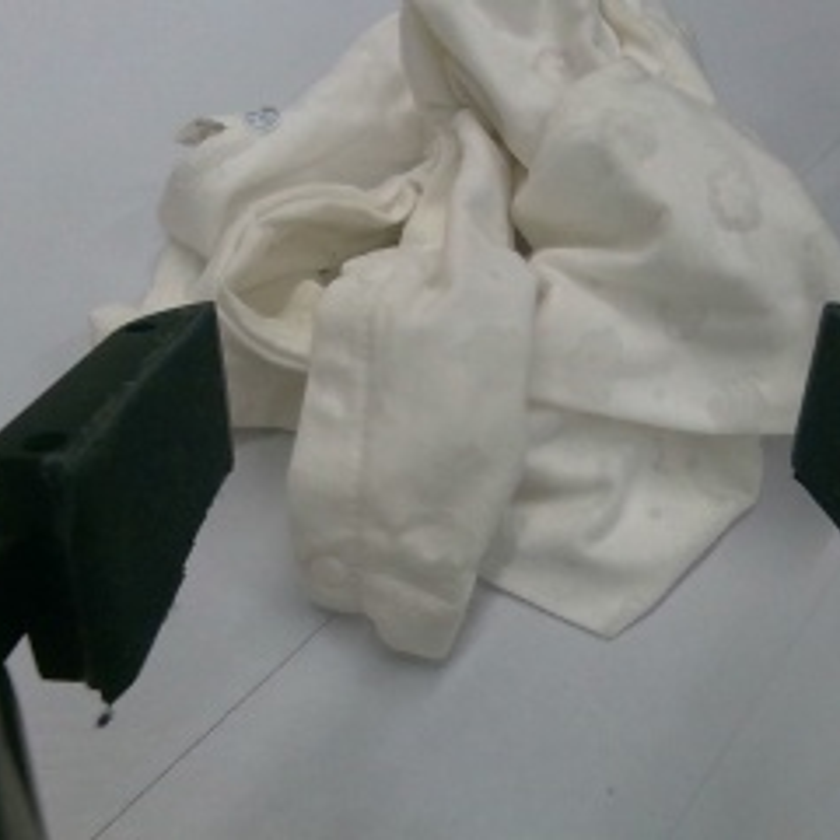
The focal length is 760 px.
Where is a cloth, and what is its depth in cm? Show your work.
Pixel: (519, 267)
Edge pixels: (292, 468), (733, 123)
Size in the image = sqrt((733 - 292)^2 + (468 - 123)^2) = 560 px
Actual size: about 14.4 cm
Distance = focal length * actual size / size in the image = 760 * 14.4 / 560 = 19.5 cm
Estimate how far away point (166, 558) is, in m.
0.086
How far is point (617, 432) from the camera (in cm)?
20.5
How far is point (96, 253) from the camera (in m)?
0.234
